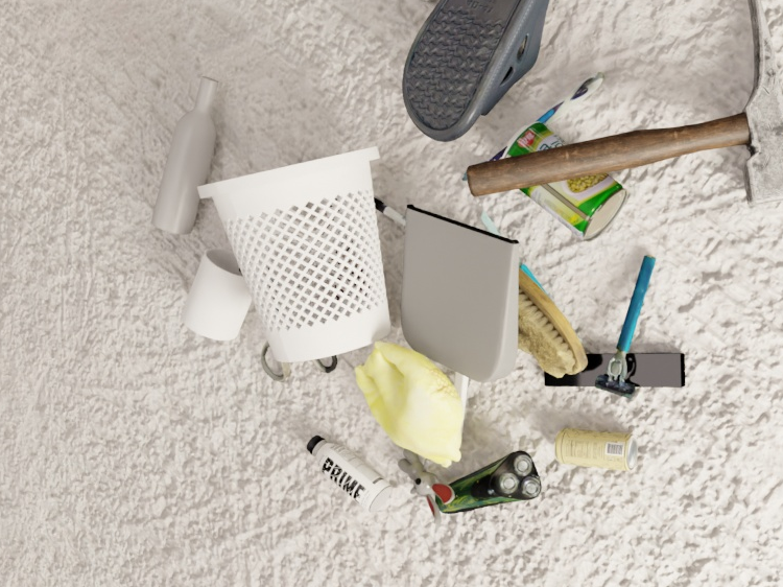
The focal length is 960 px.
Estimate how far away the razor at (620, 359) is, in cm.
96.2
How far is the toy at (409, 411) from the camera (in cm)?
105.5
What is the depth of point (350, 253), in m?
1.125
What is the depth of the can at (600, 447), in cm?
99.5
